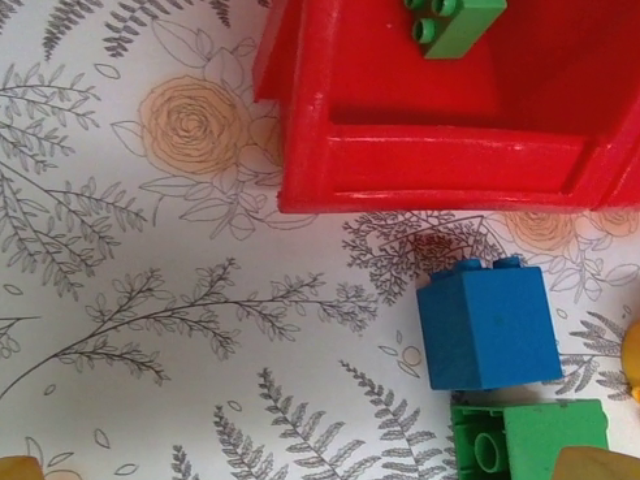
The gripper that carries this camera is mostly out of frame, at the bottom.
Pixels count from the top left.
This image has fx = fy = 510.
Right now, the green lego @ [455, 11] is 182 mm from the gripper tips.
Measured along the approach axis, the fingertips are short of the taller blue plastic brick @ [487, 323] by 74 mm.
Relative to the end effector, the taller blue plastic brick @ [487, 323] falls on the right.
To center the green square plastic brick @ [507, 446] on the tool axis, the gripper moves 69 mm to the right and 44 mm down.
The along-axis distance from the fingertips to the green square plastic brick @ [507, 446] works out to 55 mm.
